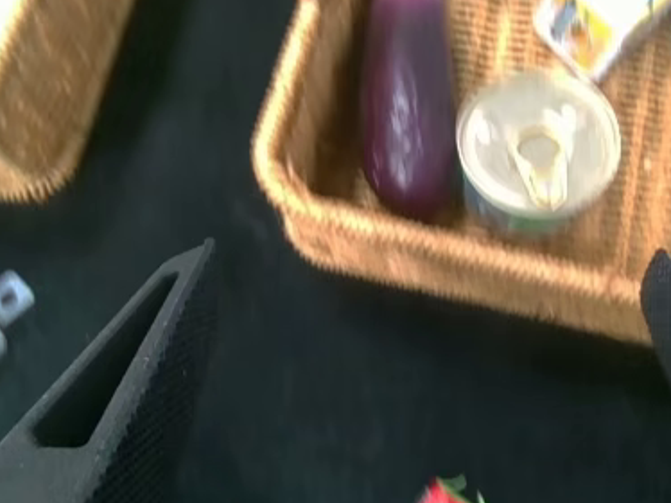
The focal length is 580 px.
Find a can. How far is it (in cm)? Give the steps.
Pixel: (539, 126)
Edges: (528, 73), (552, 231)
Apparent size = √((552 − 528)² + (231 − 73)²) = 160 px
Actual size ≈ 6.9 cm
Depth = focal length × actual size ÷ apparent size = 580 × 6.9 ÷ 160 = 25.0 cm
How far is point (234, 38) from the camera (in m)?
0.296
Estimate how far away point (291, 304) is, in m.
0.269
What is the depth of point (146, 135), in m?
0.285
